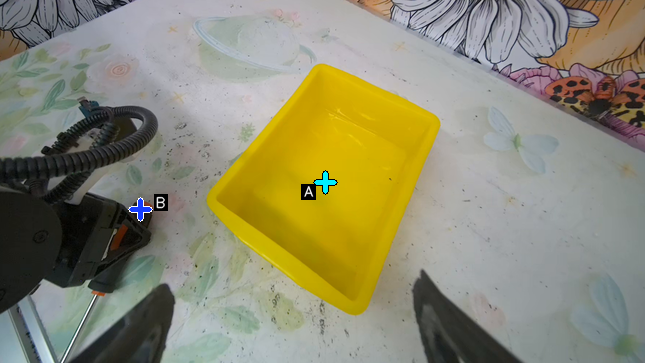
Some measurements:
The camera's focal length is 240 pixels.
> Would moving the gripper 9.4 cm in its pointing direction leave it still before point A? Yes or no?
yes
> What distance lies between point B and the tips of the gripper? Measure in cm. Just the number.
28
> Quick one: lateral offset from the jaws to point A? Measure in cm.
5 to the right
